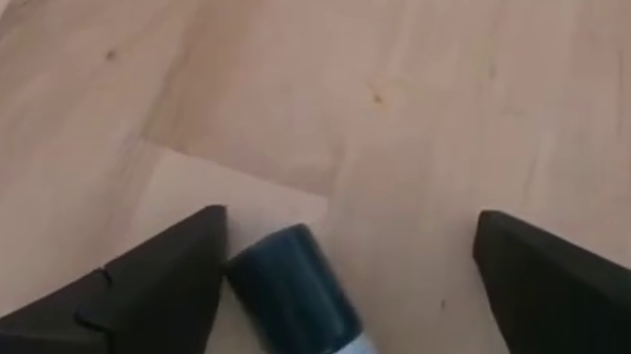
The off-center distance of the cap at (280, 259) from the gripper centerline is 0.7 inches left.
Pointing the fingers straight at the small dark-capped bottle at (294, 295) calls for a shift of 0.6 inches left and 0.1 inches down.
